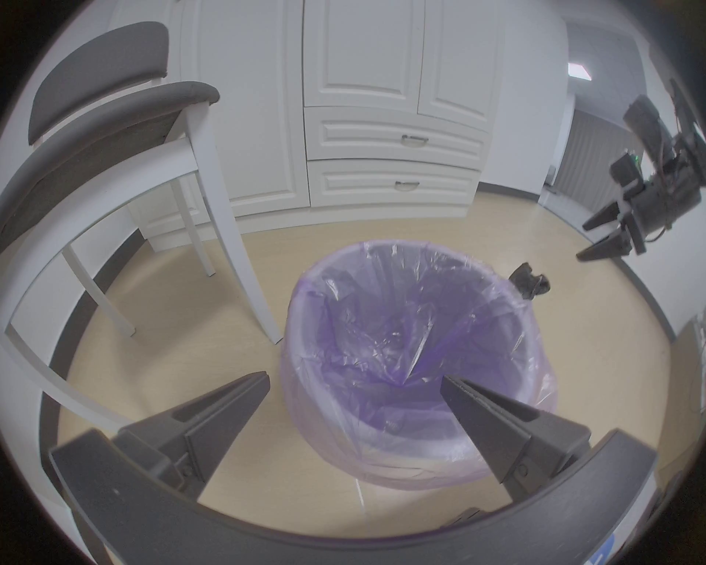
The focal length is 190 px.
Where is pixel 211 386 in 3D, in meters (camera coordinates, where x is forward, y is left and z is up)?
(0.301, 0.285, -0.209)

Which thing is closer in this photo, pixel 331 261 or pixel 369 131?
pixel 331 261

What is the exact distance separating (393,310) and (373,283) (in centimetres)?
4.9

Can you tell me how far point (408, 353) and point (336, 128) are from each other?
690 millimetres

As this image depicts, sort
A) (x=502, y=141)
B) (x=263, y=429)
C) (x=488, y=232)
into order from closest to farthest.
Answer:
(x=263, y=429)
(x=488, y=232)
(x=502, y=141)

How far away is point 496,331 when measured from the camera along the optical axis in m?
0.164

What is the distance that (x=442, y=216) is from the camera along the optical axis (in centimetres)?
87.8

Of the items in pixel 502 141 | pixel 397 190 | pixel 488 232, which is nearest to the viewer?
pixel 397 190

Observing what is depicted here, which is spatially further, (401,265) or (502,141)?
(502,141)

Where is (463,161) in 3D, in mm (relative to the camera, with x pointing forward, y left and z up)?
(674, -487, 533)

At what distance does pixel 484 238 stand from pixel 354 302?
0.849m

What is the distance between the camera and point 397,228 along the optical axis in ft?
2.540

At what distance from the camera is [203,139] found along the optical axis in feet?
0.438

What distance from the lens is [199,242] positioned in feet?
1.526

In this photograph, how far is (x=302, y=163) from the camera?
594 mm

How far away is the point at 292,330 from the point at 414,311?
0.564ft

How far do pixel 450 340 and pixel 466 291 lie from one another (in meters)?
0.063

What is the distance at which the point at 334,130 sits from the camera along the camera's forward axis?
532mm

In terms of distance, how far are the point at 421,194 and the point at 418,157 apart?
163 millimetres

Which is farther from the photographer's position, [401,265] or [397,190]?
[397,190]

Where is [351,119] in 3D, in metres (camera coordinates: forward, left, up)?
(0.515, 0.004, 0.546)

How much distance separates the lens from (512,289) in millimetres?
176

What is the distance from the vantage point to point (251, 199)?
64.0 centimetres
